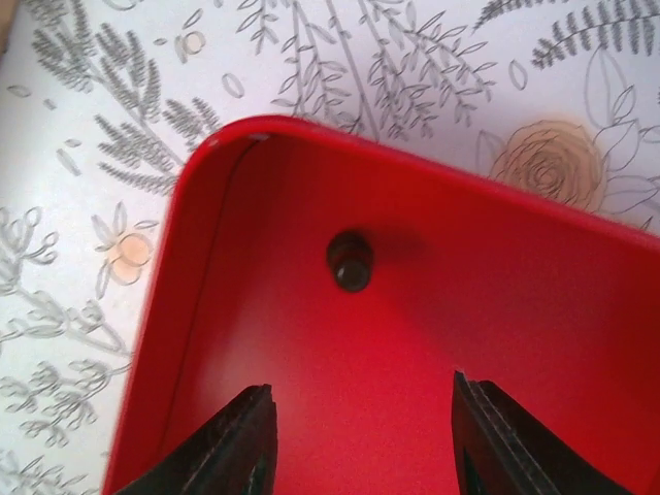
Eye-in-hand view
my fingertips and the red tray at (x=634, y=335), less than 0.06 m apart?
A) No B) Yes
A) No
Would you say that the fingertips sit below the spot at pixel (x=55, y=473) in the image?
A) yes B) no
B) no
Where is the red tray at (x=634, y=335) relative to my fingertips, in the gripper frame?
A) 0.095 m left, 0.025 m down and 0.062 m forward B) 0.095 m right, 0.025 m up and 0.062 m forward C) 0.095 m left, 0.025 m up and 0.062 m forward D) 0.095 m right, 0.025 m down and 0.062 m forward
D) 0.095 m right, 0.025 m down and 0.062 m forward
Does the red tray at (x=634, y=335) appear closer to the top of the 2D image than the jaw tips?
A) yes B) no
A) yes
